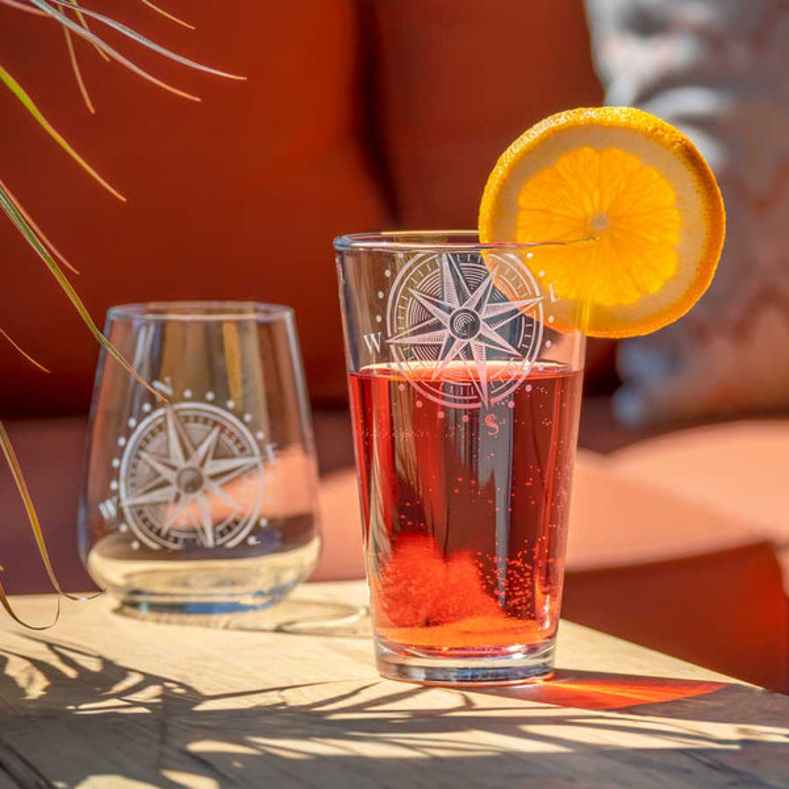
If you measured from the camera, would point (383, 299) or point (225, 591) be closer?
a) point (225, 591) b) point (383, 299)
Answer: b)
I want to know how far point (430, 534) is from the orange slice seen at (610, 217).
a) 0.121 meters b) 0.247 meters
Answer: a)
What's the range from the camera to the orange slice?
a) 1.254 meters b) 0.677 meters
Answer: b)
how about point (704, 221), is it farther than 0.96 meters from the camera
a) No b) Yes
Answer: a)
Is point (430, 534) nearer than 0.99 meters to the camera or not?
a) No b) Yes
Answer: b)
